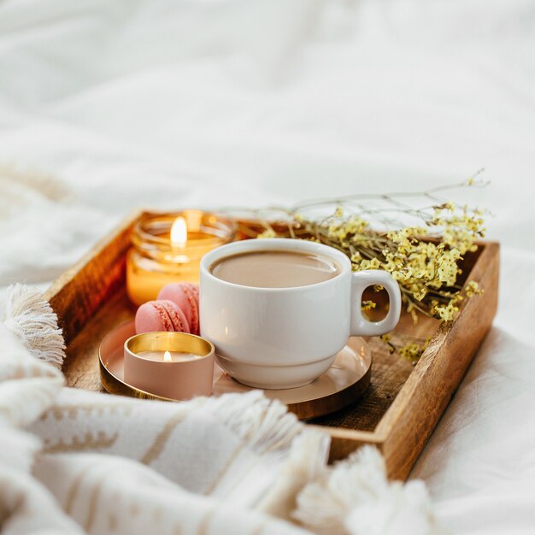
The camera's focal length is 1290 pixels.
Q: Tell me whether the candle in glass jar is closer to the camera than the gold candle holder rim. (Y/N)
A: N
Q: Tell me whether the pink macaron at <161, 317> is closer to the camera than point <154, 440>. (Y/N)
A: N
Q: Tell me whether point <102, 291> is closer to the camera than point <490, 454>. (Y/N)
A: N
Q: I want to know how far the pink macaron at <161, 317> is from the white ceramic cup at <286, 317>. Measure in cm. Number only.
A: 10.1
Q: how far away is the white ceramic cup from the camera in this shot
Measure in cm. Number only.
A: 70.6
Q: How far does the camera sit from point <310, 376>, in cm? Number only.
A: 73.6
Q: What's the as-the-crow-flies distance from the gold candle holder rim at <169, 344> to the candle in glass jar at <171, 249>, in cm? Number only.
A: 14.8
